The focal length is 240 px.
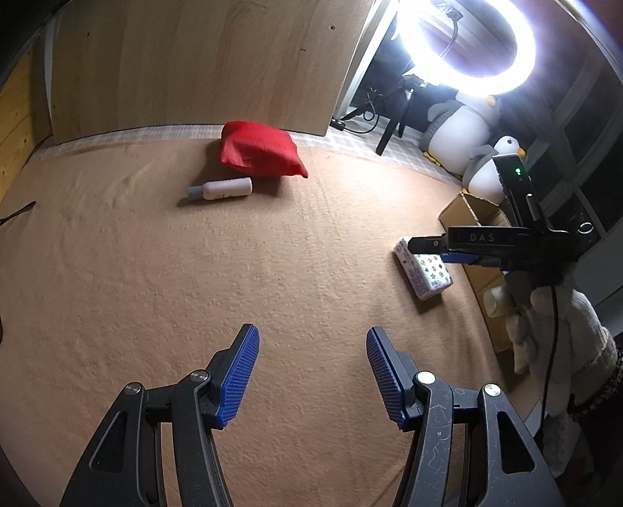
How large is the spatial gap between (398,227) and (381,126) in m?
0.368

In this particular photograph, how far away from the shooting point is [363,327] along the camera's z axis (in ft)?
0.727

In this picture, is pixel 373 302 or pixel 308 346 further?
pixel 373 302

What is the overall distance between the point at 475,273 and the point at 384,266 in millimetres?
167

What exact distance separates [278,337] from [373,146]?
0.421 metres

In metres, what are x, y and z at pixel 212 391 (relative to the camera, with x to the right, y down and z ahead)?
(-0.034, 0.043, 0.069)

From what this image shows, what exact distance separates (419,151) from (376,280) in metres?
0.467

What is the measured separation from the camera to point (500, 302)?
0.179 metres

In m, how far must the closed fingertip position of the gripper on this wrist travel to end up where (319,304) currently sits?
0.090

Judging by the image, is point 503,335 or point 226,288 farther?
point 503,335

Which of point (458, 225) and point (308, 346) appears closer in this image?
point (308, 346)

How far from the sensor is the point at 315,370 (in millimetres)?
187

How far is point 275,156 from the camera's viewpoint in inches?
9.82

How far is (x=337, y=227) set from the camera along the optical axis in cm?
27.9

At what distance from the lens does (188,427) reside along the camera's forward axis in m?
0.050

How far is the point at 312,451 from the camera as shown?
14.8 centimetres

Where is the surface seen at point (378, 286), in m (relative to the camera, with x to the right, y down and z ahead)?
(0.071, 0.023, 0.252)

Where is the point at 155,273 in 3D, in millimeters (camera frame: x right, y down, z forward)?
(-142, 7, 182)

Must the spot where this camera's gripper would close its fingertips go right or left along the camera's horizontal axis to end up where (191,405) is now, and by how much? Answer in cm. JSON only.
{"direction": "left", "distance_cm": 3.7}

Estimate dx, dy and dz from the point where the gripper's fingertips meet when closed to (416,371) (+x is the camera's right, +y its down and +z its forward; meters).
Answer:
(0.040, 0.006, -0.051)

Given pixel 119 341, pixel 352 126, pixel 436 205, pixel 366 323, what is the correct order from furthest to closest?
1. pixel 352 126
2. pixel 436 205
3. pixel 366 323
4. pixel 119 341

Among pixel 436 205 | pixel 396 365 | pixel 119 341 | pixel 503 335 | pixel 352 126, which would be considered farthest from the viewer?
pixel 352 126

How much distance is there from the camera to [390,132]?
0.404 meters

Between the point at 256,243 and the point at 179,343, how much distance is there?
4.71 inches

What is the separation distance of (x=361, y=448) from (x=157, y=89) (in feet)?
1.725

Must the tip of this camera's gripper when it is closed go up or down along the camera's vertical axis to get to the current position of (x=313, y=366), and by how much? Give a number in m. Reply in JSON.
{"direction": "down", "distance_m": 0.049}

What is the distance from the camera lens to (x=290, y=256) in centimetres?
23.7
